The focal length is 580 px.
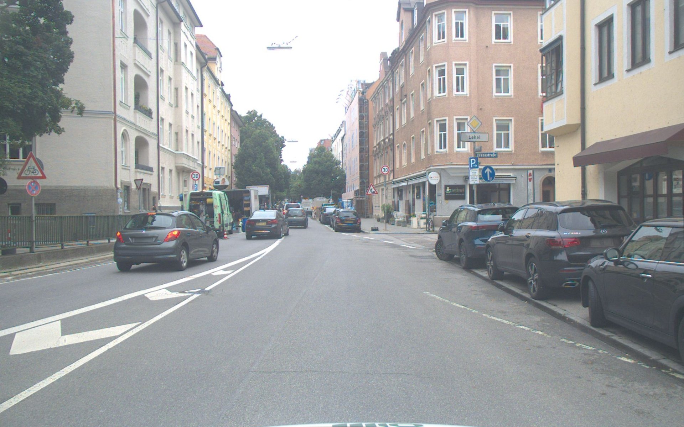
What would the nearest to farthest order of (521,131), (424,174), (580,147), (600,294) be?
1. (600,294)
2. (580,147)
3. (521,131)
4. (424,174)

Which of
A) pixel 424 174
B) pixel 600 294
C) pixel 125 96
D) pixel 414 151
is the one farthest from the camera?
pixel 414 151

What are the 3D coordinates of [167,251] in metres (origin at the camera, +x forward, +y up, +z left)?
(13.82, -0.94, 4.32)

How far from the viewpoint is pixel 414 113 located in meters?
45.3

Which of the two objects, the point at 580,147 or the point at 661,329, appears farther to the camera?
the point at 580,147

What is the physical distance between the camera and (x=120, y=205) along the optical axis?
3265cm

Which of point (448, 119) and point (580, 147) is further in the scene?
point (448, 119)

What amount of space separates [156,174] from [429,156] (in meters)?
19.5

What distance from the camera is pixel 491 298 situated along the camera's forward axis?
33.4 feet

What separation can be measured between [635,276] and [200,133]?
5758 centimetres

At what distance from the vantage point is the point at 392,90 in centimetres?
5732

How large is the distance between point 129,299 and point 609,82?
600 inches

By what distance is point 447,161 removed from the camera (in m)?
36.9

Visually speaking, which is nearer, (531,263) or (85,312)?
(85,312)

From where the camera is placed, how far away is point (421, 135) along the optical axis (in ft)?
141

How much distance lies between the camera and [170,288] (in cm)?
1137

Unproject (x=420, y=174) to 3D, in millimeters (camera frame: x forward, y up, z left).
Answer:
(43516, 2589, -5517)

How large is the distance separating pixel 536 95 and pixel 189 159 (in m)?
29.5

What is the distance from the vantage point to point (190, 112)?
5127 centimetres

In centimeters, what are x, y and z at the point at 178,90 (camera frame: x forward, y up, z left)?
(4808, 955, 1414)

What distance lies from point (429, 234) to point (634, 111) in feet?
55.8

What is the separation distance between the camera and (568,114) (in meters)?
19.8

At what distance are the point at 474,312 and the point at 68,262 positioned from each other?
13358 millimetres
